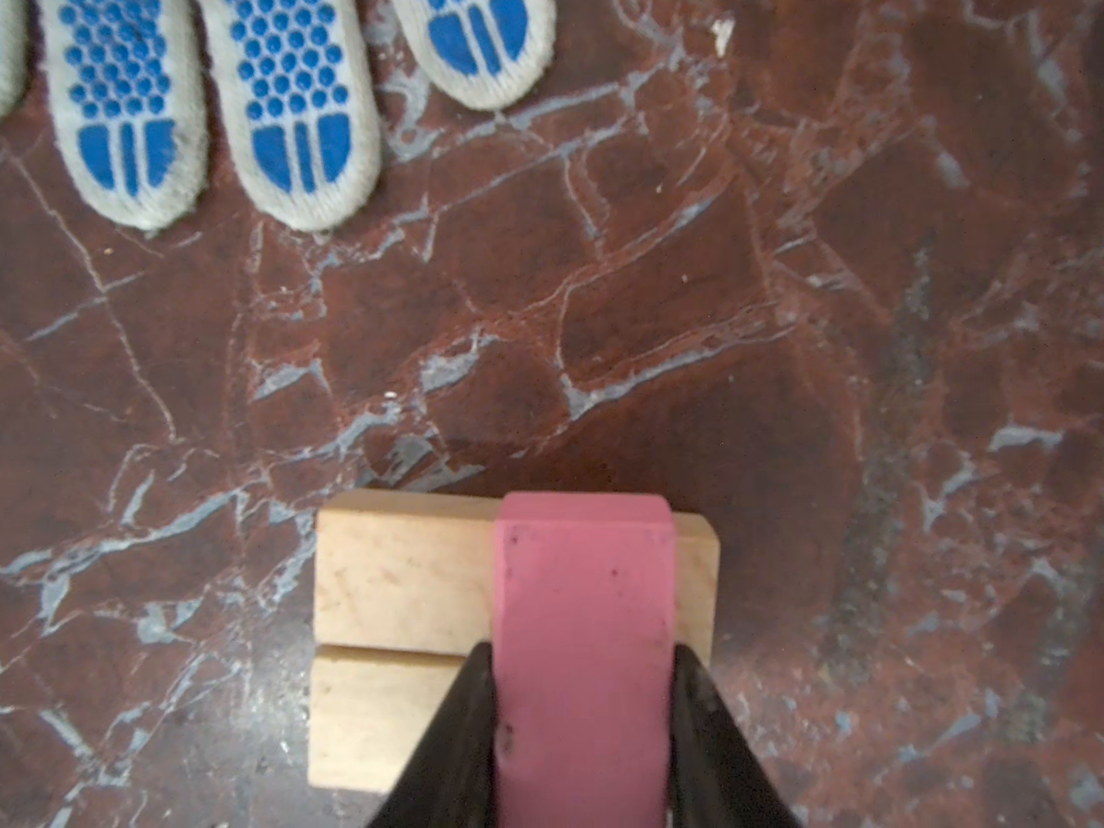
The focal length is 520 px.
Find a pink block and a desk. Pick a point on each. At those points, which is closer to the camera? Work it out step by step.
Pink block: at (584, 583), depth ≈ 8.2 cm
Desk: at (897, 305), depth ≈ 10.7 cm
Depths: 8.2 < 10.7
Closer to the camera: pink block
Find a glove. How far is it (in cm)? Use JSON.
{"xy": [176, 47], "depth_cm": 10.2}
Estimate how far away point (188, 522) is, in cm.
11.3
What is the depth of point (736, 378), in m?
0.109
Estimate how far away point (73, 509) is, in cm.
11.3
